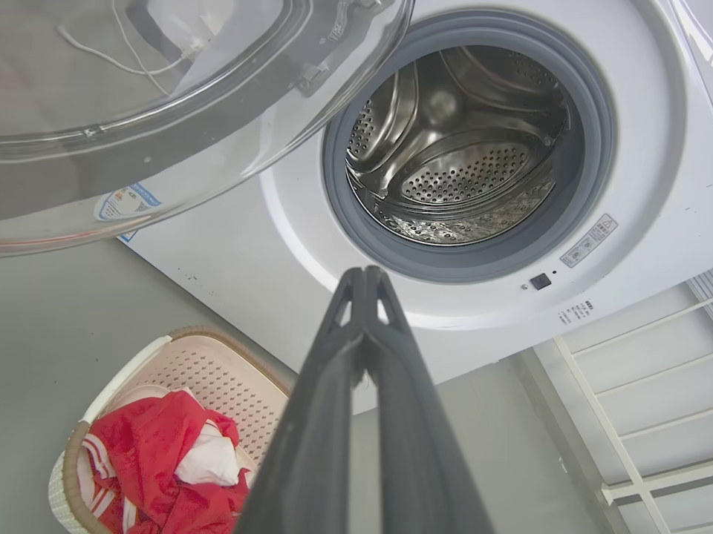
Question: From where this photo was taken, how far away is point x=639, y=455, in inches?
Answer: 66.2 inches

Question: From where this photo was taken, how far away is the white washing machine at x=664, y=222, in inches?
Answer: 16.6 inches

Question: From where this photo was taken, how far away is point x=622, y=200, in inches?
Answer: 16.9 inches

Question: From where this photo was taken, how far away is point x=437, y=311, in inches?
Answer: 22.8 inches

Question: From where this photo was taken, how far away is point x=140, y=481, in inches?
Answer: 15.7 inches

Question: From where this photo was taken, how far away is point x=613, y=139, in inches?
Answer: 15.5 inches

